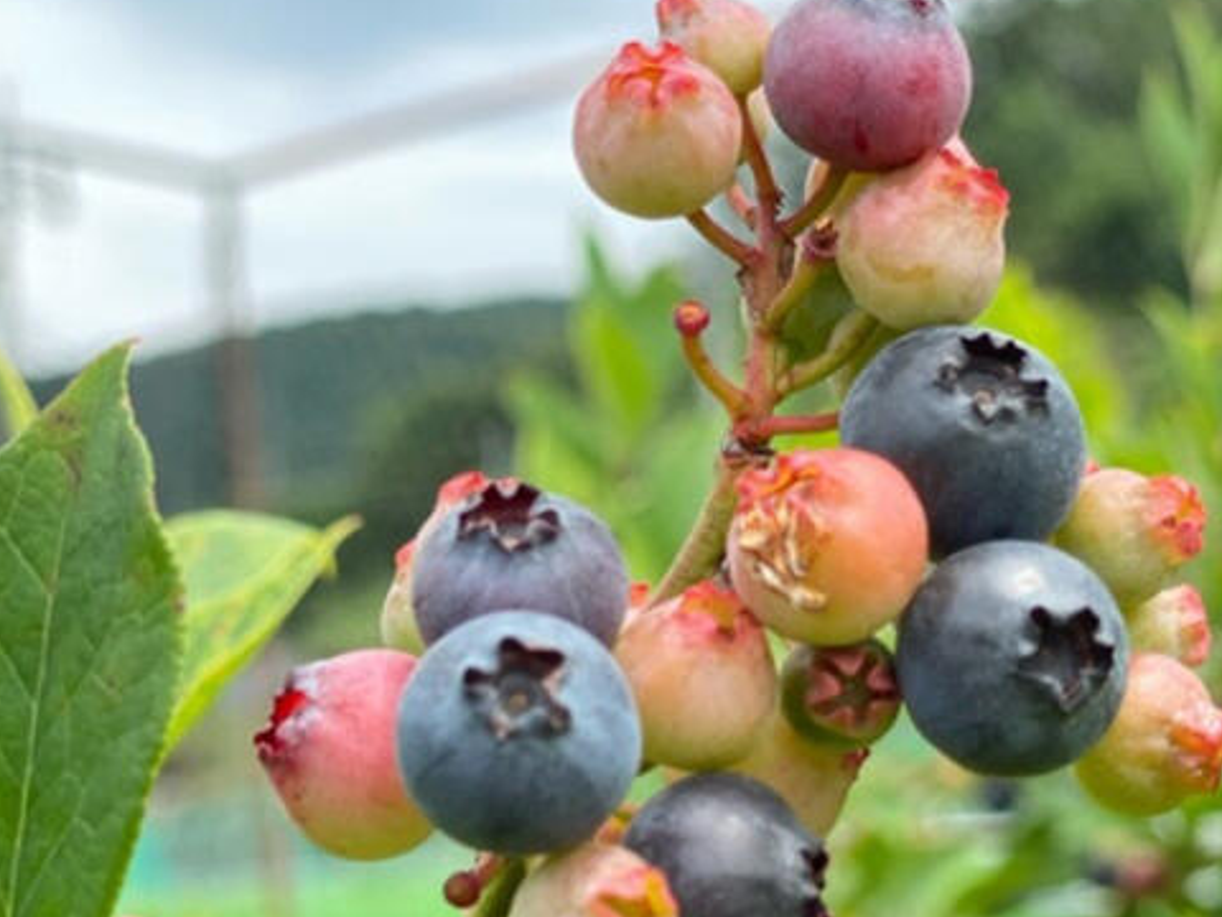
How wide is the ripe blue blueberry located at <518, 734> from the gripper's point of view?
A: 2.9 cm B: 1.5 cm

B

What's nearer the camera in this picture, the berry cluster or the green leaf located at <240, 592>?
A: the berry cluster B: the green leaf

A

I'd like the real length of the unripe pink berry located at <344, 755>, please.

1.3 cm

